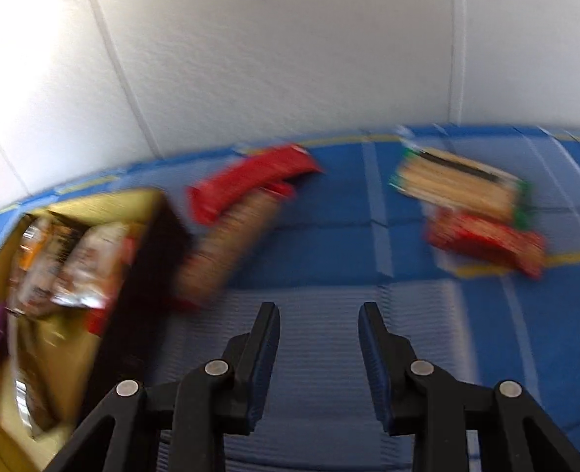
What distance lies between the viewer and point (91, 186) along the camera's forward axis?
1.124ft

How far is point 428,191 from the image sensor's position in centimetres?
18.3

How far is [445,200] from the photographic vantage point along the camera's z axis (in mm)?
174

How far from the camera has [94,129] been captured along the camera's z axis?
1.120 feet

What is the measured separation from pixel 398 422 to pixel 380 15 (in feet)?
0.979

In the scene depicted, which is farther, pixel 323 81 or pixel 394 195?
pixel 323 81

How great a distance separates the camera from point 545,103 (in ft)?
0.750

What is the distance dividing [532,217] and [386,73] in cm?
19.4

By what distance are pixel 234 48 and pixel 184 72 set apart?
6.4 cm

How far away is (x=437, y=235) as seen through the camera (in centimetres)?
16.3

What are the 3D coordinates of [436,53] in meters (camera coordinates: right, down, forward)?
(0.139, -0.179, 0.230)

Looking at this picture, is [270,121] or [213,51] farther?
[270,121]

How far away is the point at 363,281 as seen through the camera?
0.162 meters

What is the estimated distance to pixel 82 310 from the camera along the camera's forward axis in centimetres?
20.0

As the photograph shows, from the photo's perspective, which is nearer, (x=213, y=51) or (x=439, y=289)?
(x=439, y=289)

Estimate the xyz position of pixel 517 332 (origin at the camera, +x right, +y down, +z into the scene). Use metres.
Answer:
(0.112, 0.050, 0.114)

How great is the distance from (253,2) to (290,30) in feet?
0.156

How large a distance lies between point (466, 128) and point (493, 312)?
7.45 inches

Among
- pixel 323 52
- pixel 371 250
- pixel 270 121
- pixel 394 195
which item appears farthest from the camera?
pixel 270 121

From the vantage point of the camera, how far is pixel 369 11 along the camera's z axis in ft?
0.701

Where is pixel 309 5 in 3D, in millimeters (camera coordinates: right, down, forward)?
(13, -212, 219)

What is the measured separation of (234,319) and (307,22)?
0.259m

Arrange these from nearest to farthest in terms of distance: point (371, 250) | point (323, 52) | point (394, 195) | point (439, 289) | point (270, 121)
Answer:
point (439, 289) < point (371, 250) < point (394, 195) < point (323, 52) < point (270, 121)
